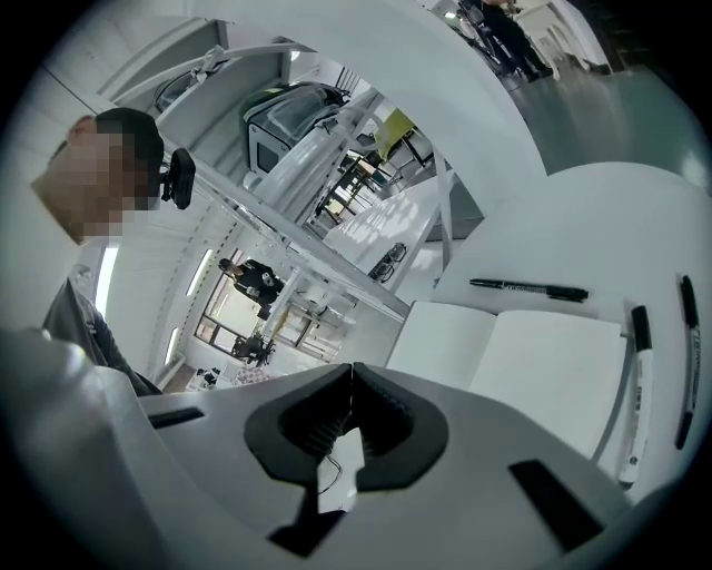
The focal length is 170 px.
How far is pixel (483, 269) from me, looking through this camera? Tell me briefly. -> 21.8 centimetres.
the camera and pixel (201, 336) more than 190 centimetres apart? -> Yes
Along the viewing direction, how far away is pixel (455, 165)? Tell me briefly. -> Somewhere near 39.8 centimetres.
What's the camera depth reading for pixel (211, 177)? Tell me briefly. -> Roughly 24.6 centimetres.
Please report the distance between the lens and pixel (401, 166). Tell me briefly. -> About 254.9 centimetres from the camera.
Depth to pixel (347, 277), please. Tell me briefly. -> It's roughly 38.0 centimetres from the lens.
Does the gap between the lens and pixel (477, 321) exceed 30 centimetres? -> No
